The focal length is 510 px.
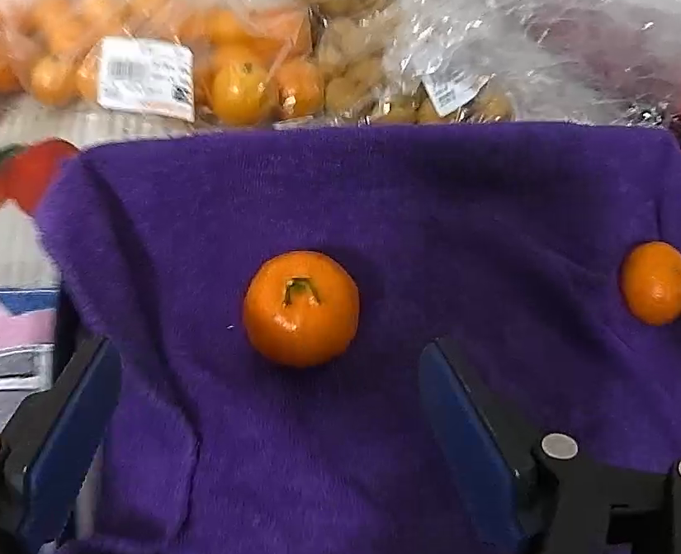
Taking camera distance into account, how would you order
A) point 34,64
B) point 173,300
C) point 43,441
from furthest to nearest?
1. point 34,64
2. point 173,300
3. point 43,441

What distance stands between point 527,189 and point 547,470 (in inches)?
7.53

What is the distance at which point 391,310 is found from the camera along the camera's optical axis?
214 millimetres

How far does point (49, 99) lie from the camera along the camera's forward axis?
0.753 feet

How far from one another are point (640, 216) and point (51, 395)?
28.6cm

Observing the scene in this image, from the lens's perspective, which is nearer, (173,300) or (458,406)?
(458,406)

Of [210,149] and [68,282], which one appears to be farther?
[210,149]

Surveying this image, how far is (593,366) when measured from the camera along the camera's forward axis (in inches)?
8.48

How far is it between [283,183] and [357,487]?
0.128 m

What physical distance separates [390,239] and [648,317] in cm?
13.9

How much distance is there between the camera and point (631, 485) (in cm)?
7.4

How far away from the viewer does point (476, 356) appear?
210mm

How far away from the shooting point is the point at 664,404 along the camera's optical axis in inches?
8.29

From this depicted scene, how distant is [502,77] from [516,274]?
0.102 m

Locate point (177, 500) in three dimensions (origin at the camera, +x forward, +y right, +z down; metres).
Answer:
(0.166, -0.056, 0.083)

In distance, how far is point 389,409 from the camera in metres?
0.196

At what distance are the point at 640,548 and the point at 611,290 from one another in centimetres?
18.9

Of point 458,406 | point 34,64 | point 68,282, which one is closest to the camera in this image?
point 458,406

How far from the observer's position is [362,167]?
0.720 ft

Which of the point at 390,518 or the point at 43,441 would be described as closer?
the point at 43,441

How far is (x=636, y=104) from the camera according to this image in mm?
266

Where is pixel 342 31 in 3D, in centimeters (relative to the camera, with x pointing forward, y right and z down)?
(24.6, 0.4, -12.8)

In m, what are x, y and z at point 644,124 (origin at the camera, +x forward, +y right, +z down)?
(0.267, 0.194, -0.087)
